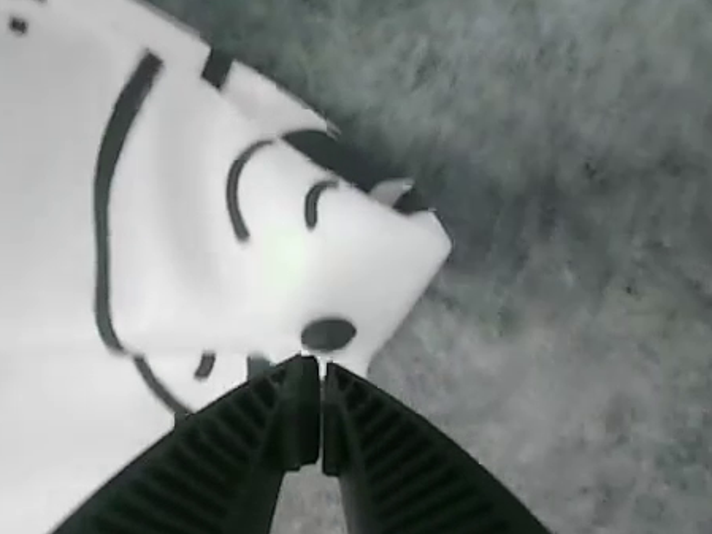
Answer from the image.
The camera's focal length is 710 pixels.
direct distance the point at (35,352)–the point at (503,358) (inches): 3.9
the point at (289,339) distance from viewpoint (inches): 5.3
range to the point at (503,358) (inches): 6.5
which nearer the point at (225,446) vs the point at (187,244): point at (225,446)
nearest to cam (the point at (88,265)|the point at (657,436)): point at (88,265)
